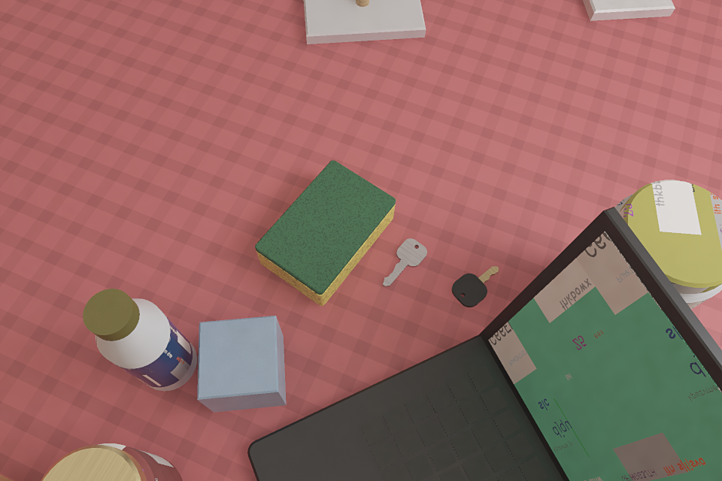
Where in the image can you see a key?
(407, 258)

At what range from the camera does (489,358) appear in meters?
0.46

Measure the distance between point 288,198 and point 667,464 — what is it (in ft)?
1.19

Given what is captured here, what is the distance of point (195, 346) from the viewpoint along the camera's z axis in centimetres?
47.5

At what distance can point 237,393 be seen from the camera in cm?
40.3

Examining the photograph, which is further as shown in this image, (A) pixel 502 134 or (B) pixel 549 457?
(A) pixel 502 134

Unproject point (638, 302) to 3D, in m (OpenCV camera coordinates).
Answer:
(0.149, 0.033, 0.307)

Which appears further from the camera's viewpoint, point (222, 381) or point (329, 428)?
point (329, 428)

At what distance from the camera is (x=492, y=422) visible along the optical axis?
441 millimetres

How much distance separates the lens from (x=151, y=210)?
530 mm

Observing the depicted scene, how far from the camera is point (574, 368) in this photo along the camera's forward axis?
0.37 m

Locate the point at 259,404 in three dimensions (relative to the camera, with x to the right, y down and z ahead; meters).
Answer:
(-0.078, 0.127, 0.441)

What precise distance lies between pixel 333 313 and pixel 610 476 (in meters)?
0.24

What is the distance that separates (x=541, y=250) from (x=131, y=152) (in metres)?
0.40

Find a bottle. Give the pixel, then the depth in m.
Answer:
(140,339), 0.369 m

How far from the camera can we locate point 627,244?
0.30 metres

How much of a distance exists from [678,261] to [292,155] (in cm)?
34.8

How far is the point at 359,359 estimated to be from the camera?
473 millimetres
